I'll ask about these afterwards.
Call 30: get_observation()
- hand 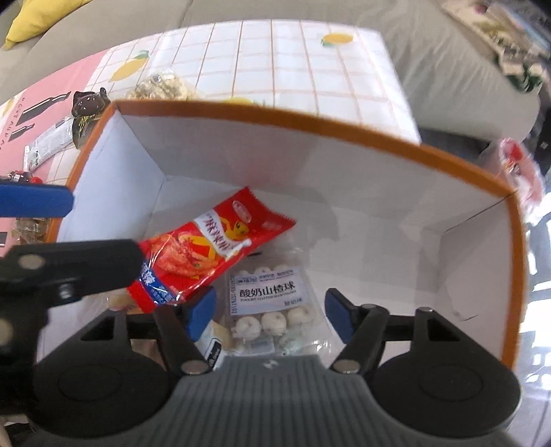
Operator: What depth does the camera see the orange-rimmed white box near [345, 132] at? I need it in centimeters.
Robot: 13.3
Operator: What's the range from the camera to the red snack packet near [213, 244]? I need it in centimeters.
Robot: 18.0
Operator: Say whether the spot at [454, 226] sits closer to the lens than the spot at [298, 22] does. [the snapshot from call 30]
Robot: yep
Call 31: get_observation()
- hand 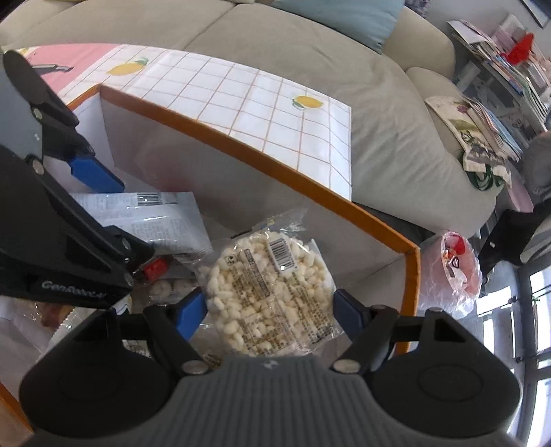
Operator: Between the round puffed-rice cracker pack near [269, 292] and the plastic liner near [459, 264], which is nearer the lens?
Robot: round puffed-rice cracker pack
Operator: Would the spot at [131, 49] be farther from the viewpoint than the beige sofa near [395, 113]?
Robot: nope
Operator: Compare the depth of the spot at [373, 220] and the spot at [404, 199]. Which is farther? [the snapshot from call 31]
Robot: spot at [404, 199]
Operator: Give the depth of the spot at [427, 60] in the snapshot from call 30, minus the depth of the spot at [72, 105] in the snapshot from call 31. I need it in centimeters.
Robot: 25.6
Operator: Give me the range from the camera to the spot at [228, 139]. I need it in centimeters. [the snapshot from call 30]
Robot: 16.5
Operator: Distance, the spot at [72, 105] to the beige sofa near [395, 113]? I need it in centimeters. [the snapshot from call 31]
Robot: 64.5
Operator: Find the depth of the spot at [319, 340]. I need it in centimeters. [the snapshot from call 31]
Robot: 13.0
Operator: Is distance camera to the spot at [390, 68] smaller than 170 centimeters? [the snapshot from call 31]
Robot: yep
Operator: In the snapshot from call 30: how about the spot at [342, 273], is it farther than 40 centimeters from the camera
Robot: nope
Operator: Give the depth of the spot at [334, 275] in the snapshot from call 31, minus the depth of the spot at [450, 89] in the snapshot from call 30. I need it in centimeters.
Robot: -19.0
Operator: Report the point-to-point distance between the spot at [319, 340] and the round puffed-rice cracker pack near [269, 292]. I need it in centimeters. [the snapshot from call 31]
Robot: 3.9
